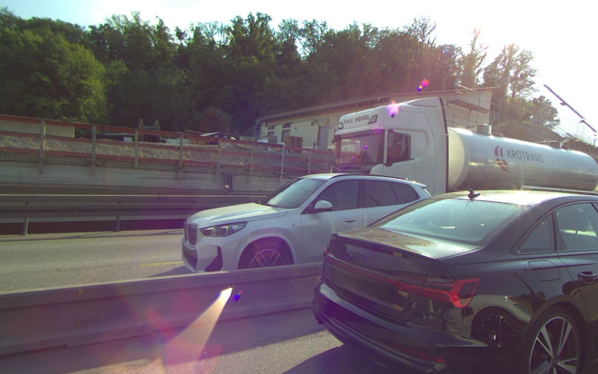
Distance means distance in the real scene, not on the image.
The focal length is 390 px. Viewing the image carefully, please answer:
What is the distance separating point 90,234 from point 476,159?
36.6 feet

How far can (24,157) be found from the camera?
48.9ft

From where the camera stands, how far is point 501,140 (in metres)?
12.8

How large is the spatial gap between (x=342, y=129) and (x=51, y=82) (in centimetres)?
5523

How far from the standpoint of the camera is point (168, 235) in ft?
32.0

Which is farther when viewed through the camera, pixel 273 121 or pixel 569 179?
pixel 273 121

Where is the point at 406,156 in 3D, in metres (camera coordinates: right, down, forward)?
(2.94, -0.81, 10.28)

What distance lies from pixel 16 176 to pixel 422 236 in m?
16.6

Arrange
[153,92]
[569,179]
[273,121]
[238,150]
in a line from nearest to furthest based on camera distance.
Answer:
[569,179] → [238,150] → [273,121] → [153,92]

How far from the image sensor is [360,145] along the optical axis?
1239 centimetres

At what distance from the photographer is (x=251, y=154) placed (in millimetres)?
21268

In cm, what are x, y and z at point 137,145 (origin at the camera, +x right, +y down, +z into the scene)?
(-748, -188, 1863)

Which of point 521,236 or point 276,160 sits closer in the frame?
point 521,236

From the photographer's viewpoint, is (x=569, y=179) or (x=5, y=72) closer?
(x=569, y=179)

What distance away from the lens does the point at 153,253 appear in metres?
7.76

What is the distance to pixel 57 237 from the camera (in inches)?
362

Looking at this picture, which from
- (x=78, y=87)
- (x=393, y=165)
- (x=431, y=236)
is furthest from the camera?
(x=78, y=87)

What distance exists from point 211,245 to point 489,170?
10488 mm

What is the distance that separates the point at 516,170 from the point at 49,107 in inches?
2243

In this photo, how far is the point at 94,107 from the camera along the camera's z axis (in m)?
59.9

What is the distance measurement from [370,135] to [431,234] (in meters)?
10.3

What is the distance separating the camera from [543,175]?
46.2 ft

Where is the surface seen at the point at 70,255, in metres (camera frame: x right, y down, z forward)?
(-4.10, 1.18, 7.27)
